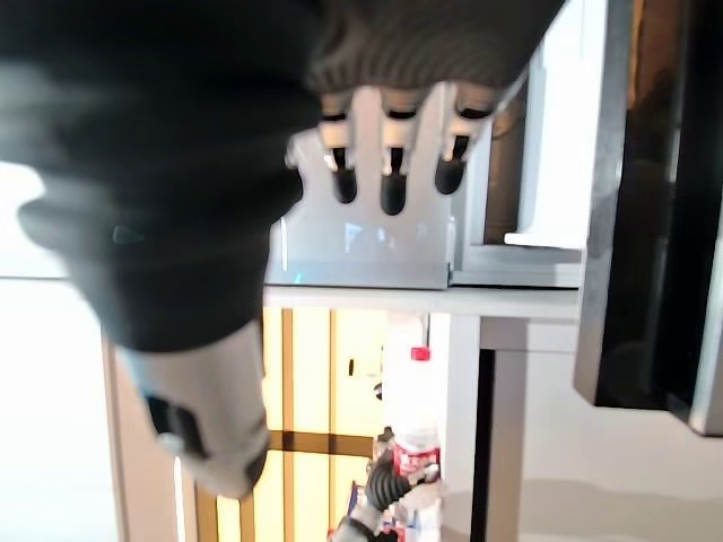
From the lens, point (430,210) is about 21.5 in away.
Point (232,363) sits 3.1 in from the camera.
Straight-line distance, point (516,172) to point (232,363): 25.1 in.
Of point (341,285) and point (168,330), the one farther from the camera is point (341,285).
Point (516,172) and point (151,381) differ in depth, and the closer of them is point (151,381).
Looking through the camera, point (582,497) is about 19.8 in away.
